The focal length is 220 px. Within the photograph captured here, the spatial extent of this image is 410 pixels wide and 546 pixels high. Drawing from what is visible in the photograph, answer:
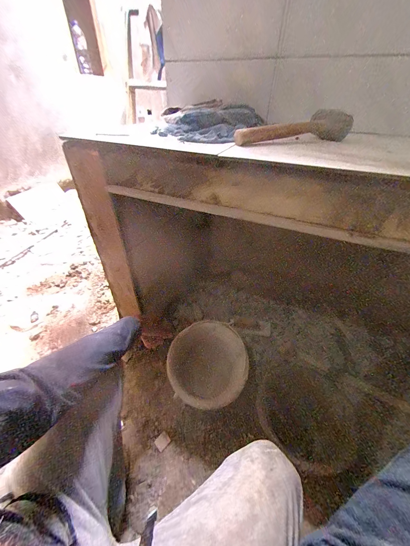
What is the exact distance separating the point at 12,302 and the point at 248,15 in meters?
1.567

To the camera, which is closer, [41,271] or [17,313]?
[17,313]

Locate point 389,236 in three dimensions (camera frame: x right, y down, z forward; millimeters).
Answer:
(314, -62, 379)

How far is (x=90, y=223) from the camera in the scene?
642 mm

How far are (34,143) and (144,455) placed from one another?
97.25 inches

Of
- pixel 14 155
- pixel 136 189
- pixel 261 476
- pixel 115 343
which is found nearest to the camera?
pixel 261 476

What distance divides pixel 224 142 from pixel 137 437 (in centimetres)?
83.6

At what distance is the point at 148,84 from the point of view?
1810 millimetres

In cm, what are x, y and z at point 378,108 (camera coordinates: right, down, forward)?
(56.0, -53.1, 71.5)

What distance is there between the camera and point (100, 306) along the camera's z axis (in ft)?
3.587

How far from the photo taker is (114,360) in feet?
1.545

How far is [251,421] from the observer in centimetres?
68.9

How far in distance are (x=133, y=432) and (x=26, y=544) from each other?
37.4 centimetres

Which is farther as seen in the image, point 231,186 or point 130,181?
point 130,181

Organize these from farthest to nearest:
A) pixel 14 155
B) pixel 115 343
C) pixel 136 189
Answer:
pixel 14 155 > pixel 136 189 > pixel 115 343

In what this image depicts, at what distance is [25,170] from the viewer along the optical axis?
1.862 metres

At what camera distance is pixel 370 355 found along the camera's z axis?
875 mm

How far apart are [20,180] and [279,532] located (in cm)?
249.8

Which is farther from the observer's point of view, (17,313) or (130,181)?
(17,313)

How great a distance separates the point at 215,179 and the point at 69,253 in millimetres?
1412

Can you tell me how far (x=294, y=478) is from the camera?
1.262ft

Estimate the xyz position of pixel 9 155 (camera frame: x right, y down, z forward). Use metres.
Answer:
(-1.553, -0.932, 1.765)

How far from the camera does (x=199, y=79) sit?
873 mm
